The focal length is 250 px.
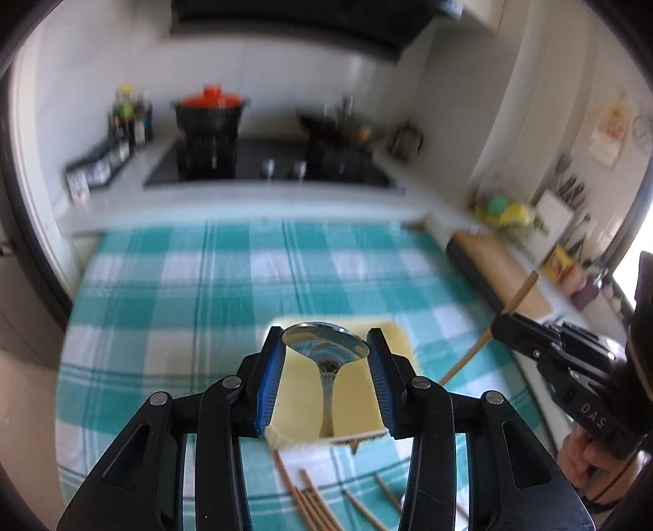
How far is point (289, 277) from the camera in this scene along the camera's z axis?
0.467 meters

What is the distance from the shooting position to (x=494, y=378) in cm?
38.9

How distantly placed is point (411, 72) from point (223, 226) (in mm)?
1069

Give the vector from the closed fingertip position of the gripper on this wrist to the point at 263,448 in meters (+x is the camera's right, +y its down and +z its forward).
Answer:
(-0.077, 0.188, 0.121)

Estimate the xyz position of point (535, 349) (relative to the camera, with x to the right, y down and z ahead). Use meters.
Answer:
(0.129, 0.048, 0.109)

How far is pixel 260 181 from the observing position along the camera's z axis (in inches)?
23.35

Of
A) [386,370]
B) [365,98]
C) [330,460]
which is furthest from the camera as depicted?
[365,98]

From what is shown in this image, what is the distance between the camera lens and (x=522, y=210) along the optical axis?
2.021 feet

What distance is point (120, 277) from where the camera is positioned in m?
0.364

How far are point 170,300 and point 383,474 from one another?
0.424 metres

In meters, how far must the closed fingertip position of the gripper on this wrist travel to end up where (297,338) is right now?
0.022

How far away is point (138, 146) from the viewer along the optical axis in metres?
0.652

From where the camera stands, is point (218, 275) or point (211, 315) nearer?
point (211, 315)

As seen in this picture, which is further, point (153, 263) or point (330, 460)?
point (153, 263)

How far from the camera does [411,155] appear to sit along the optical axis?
101.6cm

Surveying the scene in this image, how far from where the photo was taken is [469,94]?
0.657m

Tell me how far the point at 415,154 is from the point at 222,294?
3.304 feet

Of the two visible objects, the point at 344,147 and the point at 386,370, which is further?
the point at 344,147

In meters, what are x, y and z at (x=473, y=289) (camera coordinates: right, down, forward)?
(0.386, 0.049, 0.571)

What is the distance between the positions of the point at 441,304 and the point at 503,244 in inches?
14.80

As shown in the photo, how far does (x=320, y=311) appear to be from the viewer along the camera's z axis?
1.412ft

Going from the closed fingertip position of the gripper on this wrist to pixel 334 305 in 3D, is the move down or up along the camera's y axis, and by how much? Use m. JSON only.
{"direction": "down", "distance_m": 0.027}

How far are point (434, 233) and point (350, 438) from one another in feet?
2.061

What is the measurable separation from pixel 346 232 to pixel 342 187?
0.148 m

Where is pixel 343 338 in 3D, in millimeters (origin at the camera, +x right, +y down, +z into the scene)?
(8, 31, 111)

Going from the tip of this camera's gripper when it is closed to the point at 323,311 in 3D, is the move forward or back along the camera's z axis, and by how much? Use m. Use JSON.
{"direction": "forward", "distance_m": 0.299}

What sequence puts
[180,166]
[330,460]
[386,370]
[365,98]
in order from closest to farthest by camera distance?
[386,370] < [330,460] < [180,166] < [365,98]
